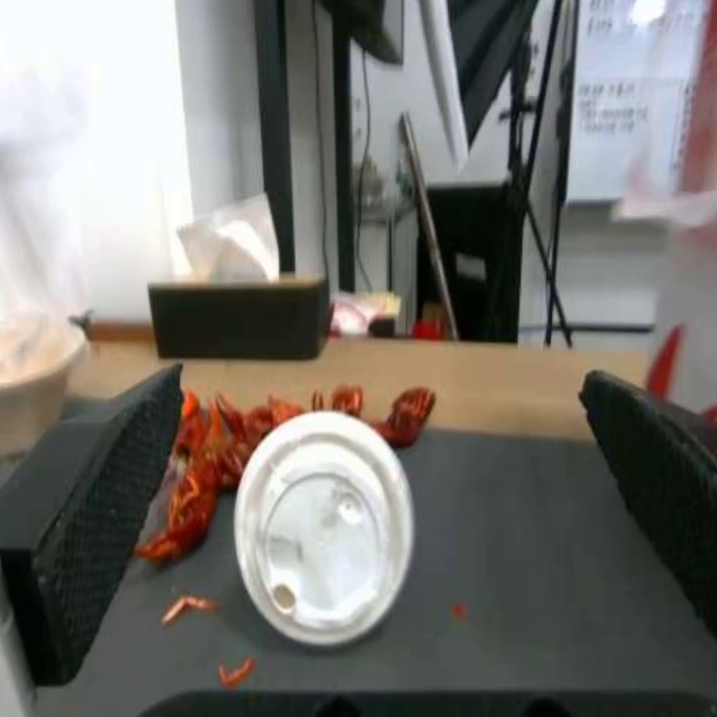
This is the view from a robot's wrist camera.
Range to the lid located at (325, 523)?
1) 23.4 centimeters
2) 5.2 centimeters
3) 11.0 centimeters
1)
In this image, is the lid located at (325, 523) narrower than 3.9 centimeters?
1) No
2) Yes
1)
